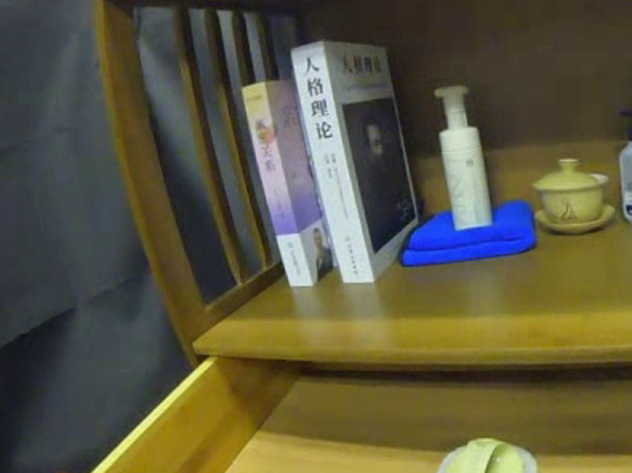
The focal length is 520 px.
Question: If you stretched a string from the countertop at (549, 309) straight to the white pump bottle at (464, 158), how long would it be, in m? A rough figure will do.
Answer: As the crow flies, the countertop at (549, 309) to the white pump bottle at (464, 158) is 0.25 m.

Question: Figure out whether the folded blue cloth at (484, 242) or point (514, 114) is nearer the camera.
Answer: Weighing point (514, 114) against the folded blue cloth at (484, 242) for camera distance, the nearer is the folded blue cloth at (484, 242).

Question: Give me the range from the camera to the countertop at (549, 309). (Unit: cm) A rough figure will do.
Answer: In this image, the depth of the countertop at (549, 309) is roughly 35 cm.

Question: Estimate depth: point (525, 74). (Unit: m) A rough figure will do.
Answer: Relative to the camera, point (525, 74) sits at a depth of 0.57 m.

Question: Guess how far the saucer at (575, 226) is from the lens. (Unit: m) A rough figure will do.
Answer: The z-distance from the camera to the saucer at (575, 226) is 0.49 m.

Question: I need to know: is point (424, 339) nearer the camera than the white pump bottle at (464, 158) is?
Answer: yes

